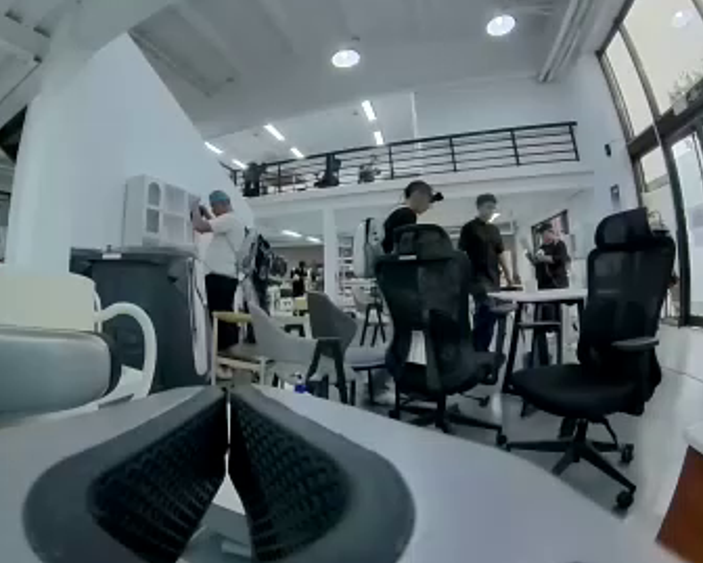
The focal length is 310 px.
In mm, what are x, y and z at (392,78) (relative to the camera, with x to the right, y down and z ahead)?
(1084, -4040, 5972)

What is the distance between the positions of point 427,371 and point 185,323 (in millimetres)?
1327

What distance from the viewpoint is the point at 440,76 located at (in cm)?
580.6

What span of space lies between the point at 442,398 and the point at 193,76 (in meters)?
7.69

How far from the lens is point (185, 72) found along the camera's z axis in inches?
214.67

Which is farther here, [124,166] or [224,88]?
[224,88]

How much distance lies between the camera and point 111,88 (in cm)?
223.7

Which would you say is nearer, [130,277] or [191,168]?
[130,277]

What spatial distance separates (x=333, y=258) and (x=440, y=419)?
515.8 cm

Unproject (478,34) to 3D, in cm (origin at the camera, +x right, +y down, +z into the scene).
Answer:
(282.8, -451.0, 531.7)

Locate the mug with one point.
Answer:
(42, 312)

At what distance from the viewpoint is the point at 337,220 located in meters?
7.02

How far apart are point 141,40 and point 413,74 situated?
221.45 inches

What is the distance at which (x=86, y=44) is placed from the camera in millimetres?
1143

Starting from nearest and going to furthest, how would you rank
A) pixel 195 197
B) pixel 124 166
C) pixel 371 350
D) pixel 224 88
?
pixel 371 350 → pixel 124 166 → pixel 195 197 → pixel 224 88

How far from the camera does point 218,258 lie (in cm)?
249.7

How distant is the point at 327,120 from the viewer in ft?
22.40

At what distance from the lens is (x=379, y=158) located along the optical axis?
6626mm
